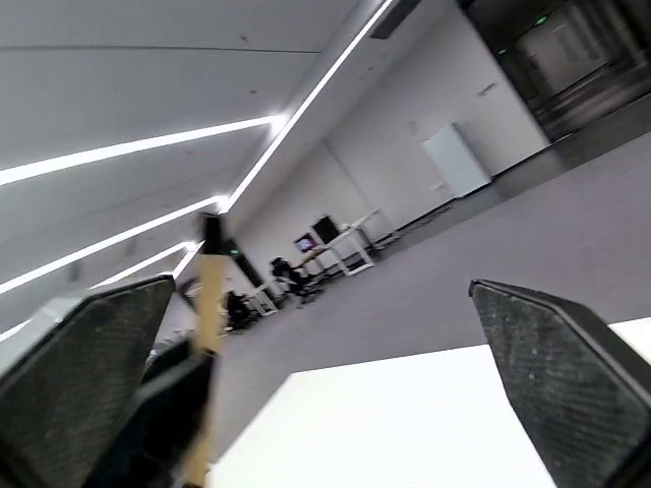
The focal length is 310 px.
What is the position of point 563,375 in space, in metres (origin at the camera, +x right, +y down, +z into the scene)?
(0.048, 0.022, 0.061)

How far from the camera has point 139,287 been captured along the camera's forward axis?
0.079m

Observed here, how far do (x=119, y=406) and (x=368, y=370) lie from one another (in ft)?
1.890

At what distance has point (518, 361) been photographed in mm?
75

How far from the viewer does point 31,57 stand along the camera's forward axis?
1567mm

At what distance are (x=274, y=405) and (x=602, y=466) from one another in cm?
77.4

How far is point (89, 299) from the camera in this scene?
6.4 centimetres

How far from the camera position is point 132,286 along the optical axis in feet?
0.250

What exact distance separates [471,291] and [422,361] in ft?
1.519

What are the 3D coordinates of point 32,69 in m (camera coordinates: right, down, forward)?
(-1.574, -1.045, 1.623)

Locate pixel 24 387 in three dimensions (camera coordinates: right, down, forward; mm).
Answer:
(-48, 20, 49)

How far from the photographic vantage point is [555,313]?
63 mm

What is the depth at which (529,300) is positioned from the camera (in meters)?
0.070

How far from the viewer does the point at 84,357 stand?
0.201 ft

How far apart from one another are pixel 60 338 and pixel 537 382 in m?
0.097

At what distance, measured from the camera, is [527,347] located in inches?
2.81

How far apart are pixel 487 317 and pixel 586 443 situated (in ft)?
0.117
